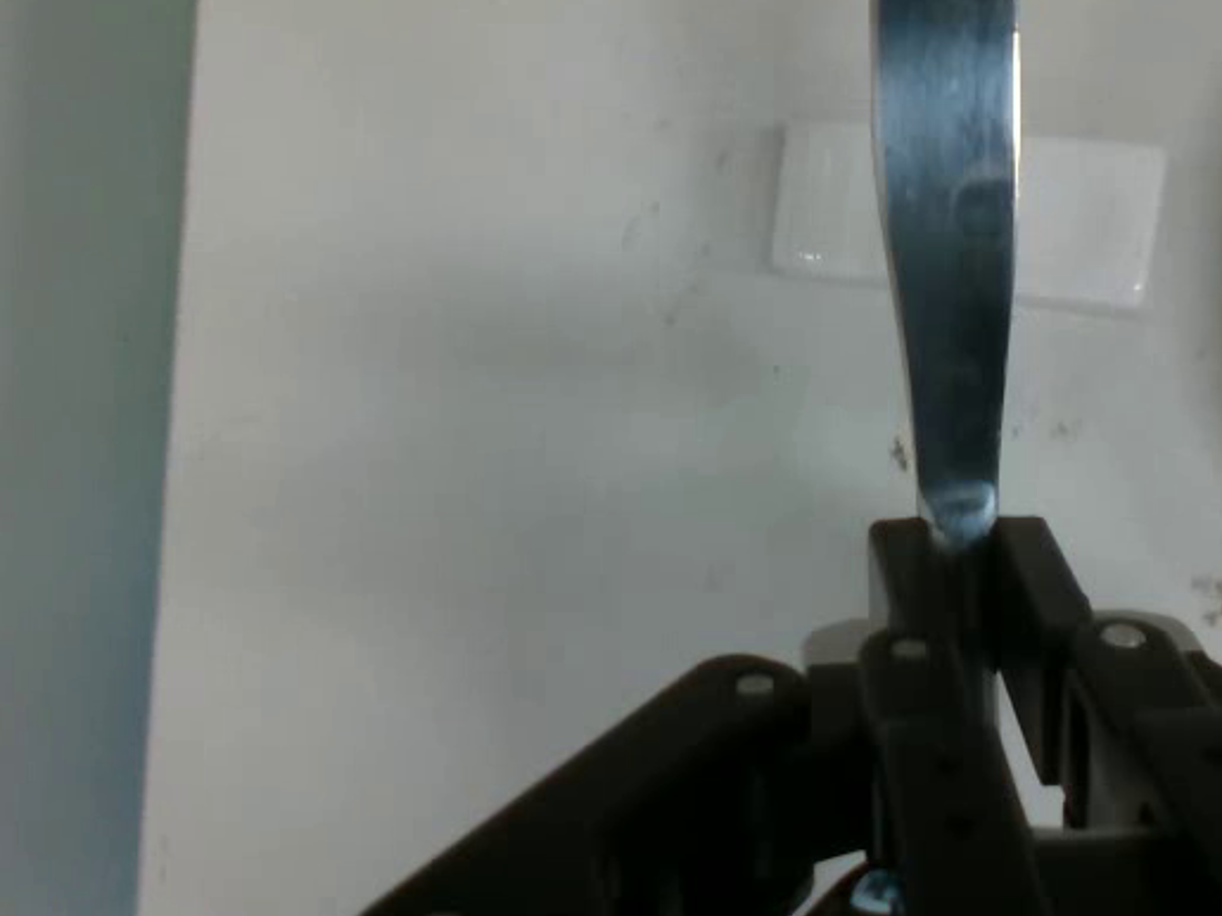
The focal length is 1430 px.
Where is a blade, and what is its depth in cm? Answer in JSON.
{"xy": [943, 333], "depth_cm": 18.5}
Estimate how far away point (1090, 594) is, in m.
0.289
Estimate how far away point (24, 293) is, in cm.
34.3
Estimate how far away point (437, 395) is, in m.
0.322
